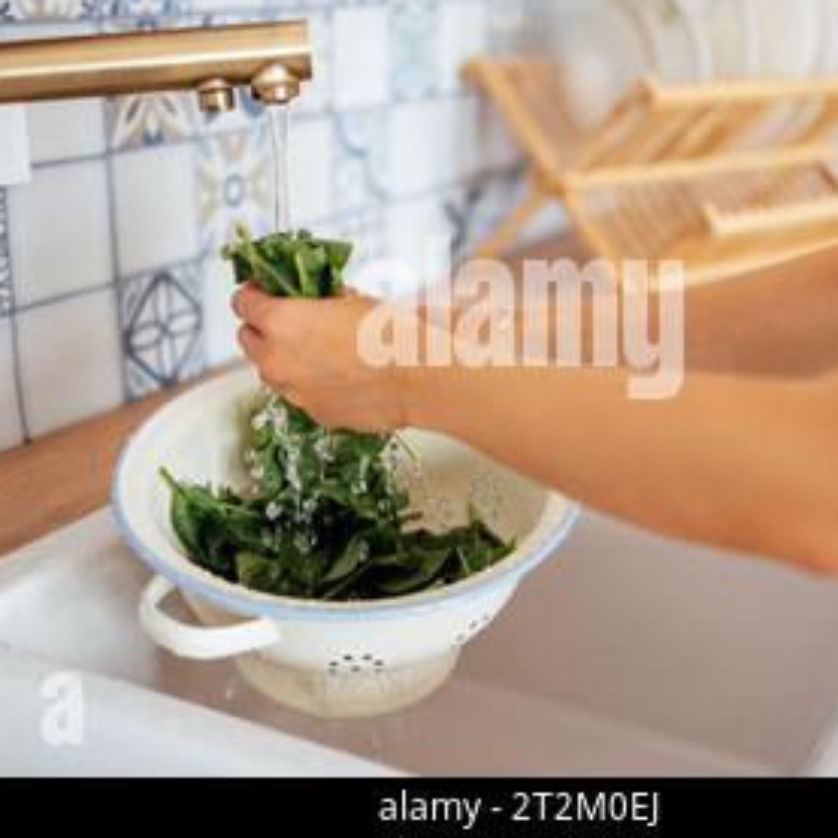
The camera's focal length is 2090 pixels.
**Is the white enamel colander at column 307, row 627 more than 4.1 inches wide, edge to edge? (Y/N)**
Y

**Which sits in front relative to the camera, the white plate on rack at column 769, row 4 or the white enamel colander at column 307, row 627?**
white enamel colander

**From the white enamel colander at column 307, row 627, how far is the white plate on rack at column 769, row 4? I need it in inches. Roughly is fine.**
37

